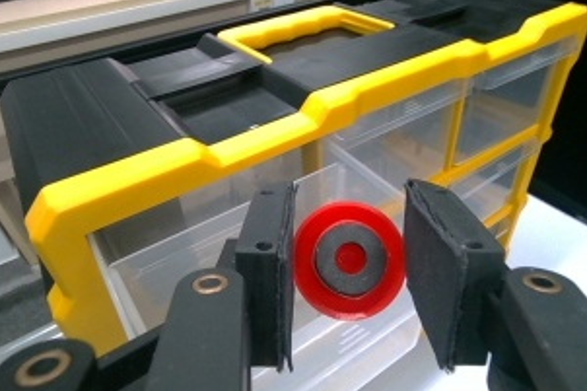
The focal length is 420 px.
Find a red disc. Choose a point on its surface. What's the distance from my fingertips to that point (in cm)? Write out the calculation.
Where the fingertips would meet: pixel (341, 218), depth ≈ 11.4 cm
Red disc: pixel (346, 308), depth ≈ 8.9 cm
Ahead = object depth - fingertip depth = 8.9 - 11.4 = -2.5 cm
Right of the fingertips ≈ -0.1 cm
Down from the fingertips ≈ 1.7 cm
Straight-line distance = √(ahead² + right² + down²) = √((-2.5)² + (-0.1)² + 1.7²) = 3.0 cm
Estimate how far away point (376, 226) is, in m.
0.091
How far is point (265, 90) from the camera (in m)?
0.241
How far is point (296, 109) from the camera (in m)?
0.221
